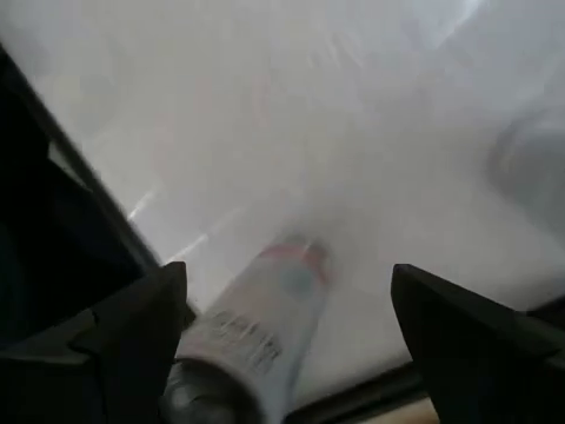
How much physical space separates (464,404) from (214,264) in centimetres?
22.0

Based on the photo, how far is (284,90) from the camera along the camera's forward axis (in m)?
0.238

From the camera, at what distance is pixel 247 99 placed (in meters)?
0.247

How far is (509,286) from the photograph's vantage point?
8.40 inches

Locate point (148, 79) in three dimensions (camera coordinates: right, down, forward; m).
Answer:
(-0.098, -0.097, 0.272)

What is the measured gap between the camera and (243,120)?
251 mm

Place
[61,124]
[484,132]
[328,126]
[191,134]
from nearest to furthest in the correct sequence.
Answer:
[484,132], [328,126], [191,134], [61,124]

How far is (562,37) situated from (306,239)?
16.5 centimetres

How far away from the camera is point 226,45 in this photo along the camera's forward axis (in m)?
0.245

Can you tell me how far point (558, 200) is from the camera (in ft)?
0.649

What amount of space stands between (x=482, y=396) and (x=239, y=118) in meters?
0.214

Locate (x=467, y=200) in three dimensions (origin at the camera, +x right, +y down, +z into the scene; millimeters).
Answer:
(100, -6, 212)

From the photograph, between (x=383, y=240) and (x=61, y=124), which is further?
(x=61, y=124)

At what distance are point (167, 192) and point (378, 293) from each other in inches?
6.52

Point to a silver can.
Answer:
[258, 318]

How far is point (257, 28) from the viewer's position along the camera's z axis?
23.7 cm

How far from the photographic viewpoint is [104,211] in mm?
308

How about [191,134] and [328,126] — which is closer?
[328,126]
